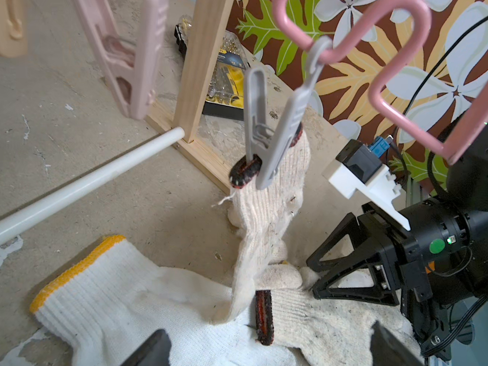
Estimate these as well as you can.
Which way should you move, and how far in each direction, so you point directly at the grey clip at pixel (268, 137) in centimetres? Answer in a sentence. For a straight-on approach to the grey clip at pixel (268, 137), shift the end effector 0.3 centimeters left and 5.9 centimeters up.
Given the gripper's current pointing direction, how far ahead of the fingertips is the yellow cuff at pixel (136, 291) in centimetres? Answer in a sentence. Along the tool axis, the yellow cuff at pixel (136, 291) sits beyond the tool tip by 8.9 centimeters.
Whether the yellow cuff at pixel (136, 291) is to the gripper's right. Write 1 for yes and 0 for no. 0
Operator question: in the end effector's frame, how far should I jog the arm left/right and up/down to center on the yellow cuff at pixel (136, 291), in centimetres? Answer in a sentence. To line the gripper up with the yellow cuff at pixel (136, 291) in its own frame, it should move 11.3 centimeters left and 6.6 centimeters down.
